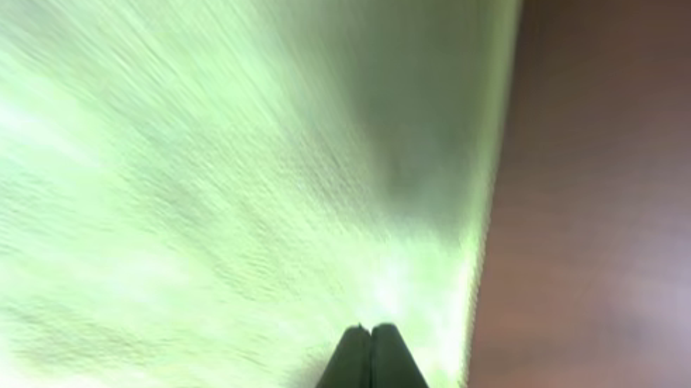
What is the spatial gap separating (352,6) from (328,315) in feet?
0.288

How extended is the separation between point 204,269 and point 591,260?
0.112 meters

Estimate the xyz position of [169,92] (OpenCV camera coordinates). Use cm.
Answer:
(-3.9, -2.3, 10.4)

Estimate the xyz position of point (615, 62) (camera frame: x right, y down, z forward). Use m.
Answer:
(0.063, -0.031, 0.103)

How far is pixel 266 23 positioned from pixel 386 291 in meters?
0.080

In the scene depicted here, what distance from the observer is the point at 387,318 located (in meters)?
0.139

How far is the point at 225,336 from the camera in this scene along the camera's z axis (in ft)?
0.465

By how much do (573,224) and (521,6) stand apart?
0.205 ft

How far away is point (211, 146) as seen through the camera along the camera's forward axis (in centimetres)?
11.1

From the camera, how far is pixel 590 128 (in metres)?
0.111

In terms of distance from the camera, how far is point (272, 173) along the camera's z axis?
11.5 cm

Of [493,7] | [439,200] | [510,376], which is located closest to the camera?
[493,7]

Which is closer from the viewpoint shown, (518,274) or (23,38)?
(23,38)

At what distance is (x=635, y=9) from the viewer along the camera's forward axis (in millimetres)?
97

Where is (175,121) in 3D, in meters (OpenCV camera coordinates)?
(-0.039, -0.017, 0.107)

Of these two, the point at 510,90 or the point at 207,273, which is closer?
the point at 510,90

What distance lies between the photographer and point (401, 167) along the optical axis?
11.5cm

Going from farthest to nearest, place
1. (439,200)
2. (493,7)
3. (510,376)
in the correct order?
(510,376), (439,200), (493,7)

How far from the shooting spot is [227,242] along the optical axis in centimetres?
12.5

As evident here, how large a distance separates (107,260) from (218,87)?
60 mm

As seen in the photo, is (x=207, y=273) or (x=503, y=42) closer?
(x=503, y=42)

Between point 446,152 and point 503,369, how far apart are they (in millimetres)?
86

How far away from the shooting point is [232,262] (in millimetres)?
128
